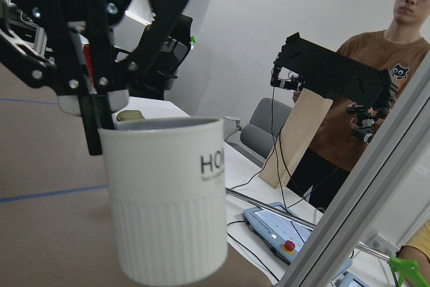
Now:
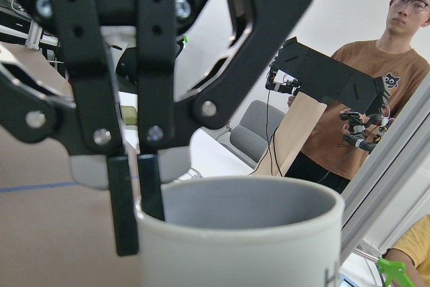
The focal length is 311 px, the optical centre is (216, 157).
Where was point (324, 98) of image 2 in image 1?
[329, 94]
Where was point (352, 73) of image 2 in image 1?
[356, 67]
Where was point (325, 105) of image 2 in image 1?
[331, 101]
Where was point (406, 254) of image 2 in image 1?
[420, 252]
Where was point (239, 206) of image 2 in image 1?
moved
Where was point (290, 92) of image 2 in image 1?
[295, 88]
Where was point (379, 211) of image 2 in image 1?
[375, 211]
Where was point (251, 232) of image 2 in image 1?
moved
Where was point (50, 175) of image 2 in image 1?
[51, 184]
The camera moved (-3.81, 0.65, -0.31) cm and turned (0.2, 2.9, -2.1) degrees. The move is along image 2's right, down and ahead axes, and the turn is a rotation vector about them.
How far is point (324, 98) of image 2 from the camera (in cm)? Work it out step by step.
Match in image 1: (329, 94)
Lens distortion: small
Without the rotation = (329, 94) rotated by (-0.2, -2.9, 2.1) degrees = (314, 100)
Disparity in x = 314 - 324 = -10 px
Pixels from centre = 314 - 216 = 98 px
Depth = (focal length * move right - pixels from centre * move ahead) / disparity = (311 * (-3.81) - 98 * (-0.31)) / (-10) = (-1184.91 - (-30.38)) / (-10) = -1154.53 / (-10) = 115.5 cm
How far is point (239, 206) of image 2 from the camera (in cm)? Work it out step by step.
Match in image 1: it moved, so can't triangulate
Depth ~ 15.5 cm
